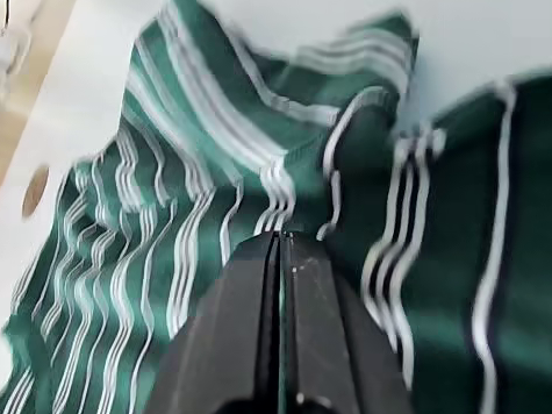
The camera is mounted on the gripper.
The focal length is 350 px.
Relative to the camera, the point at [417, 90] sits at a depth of 93 mm.
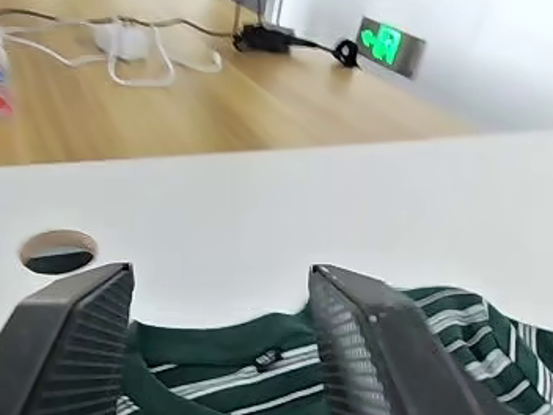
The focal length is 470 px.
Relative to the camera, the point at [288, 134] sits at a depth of 558 mm.
